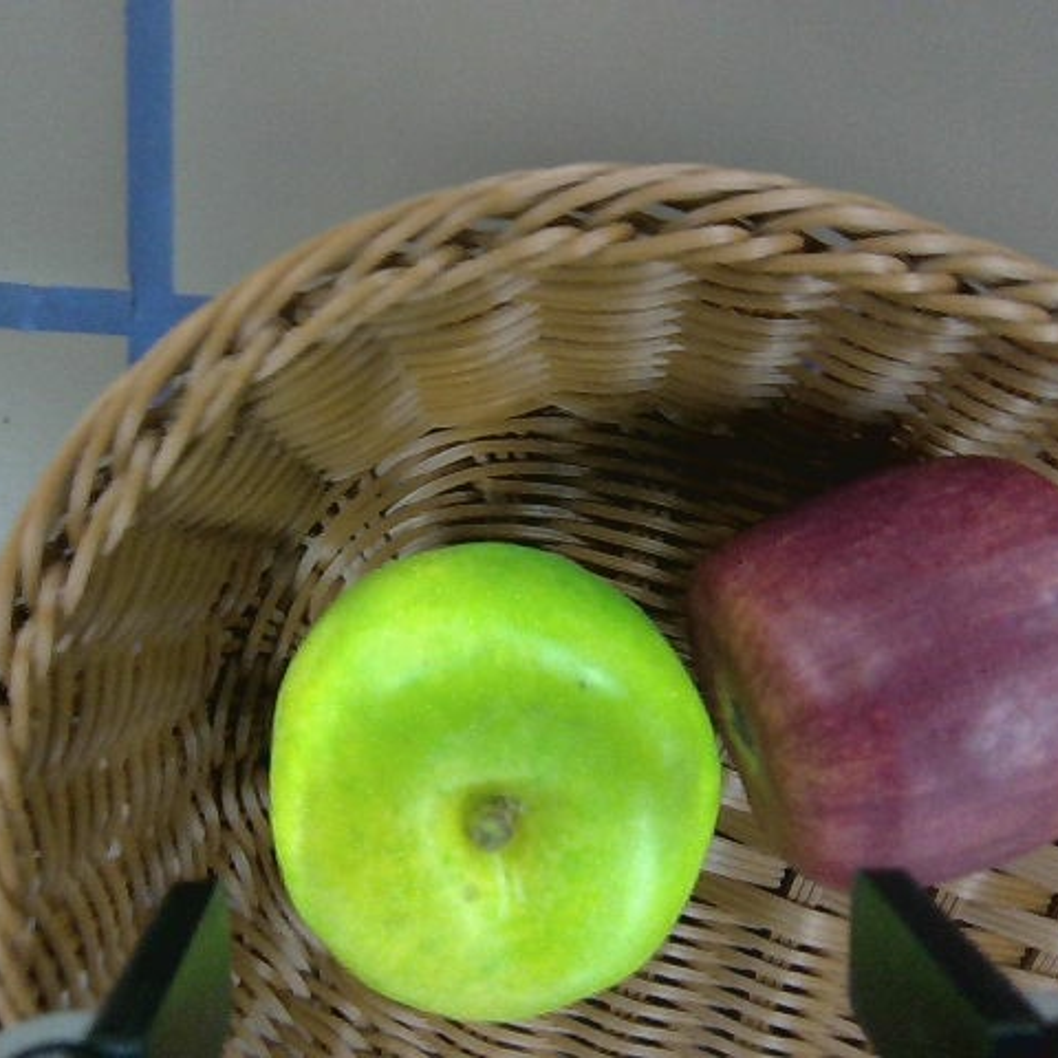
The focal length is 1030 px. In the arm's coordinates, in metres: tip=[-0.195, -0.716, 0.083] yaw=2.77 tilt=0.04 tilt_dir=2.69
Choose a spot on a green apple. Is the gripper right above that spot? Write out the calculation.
Green apple: at (499, 765)
Going straight down, the gripper lands at: (530, 891)
Offset right in the image ~ -0.005 m
Offset up in the image ~ 0.021 m
Image right, in the arm's axes = (cos(yaw), sin(yaw)) = (cos(2.77), sin(2.77)) = (-0.932, 0.363)
Image up, in the arm's axes = (-sin(yaw), cos(yaw)) = (-0.363, -0.932)
Move = offset right * image right + offset up * image up = -0.005 * (-0.932, 0.363) + 0.021 * (-0.363, -0.932) = (-0.003, -0.021) m
Target = tip + move = (-0.195, -0.716) + (-0.003, -0.021) = (-0.198, -0.737) m
Length of the move = sqrt((-0.003)**2 + (-0.021)**2) = 0.021 m
Lined up (within 0.02 m)? 0.021 >= 0.02, so no
